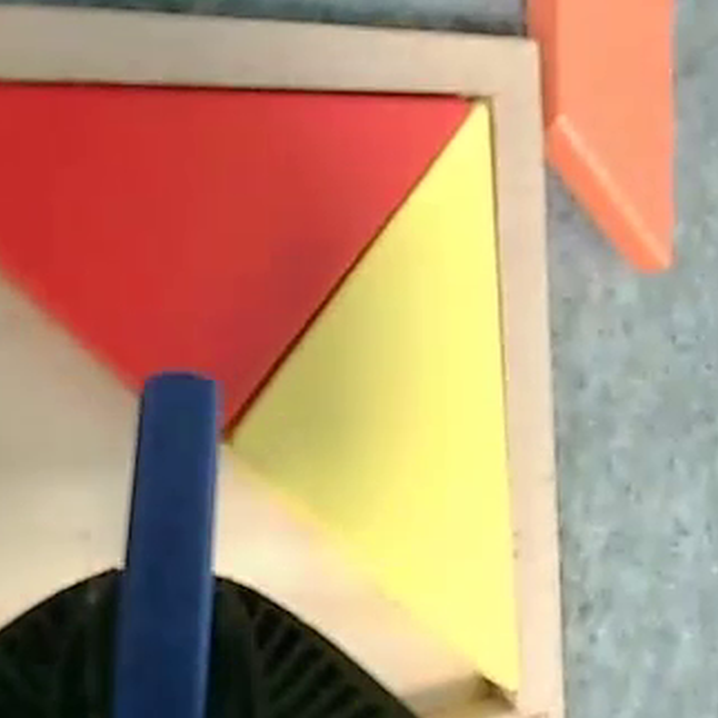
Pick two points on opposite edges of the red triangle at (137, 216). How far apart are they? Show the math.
Real size ≈ 4.1 cm
Endpoints: (132, 384), (141, 87)
Apparent size = √((141 − 132)² + (384 − 87)²) = 297 px
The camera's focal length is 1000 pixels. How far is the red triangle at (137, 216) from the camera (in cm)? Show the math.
Distance from the camera = focal length × real size / apparent size = 1000 × 4.1 / 297 = 13.8 cm
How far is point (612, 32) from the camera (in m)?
0.170
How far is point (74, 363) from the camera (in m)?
0.144
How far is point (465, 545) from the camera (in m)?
0.164
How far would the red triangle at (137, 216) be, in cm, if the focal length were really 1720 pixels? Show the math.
Distance from the camera = focal length × real size / apparent size = 1720 × 4.1 / 297 = 23.7 cm
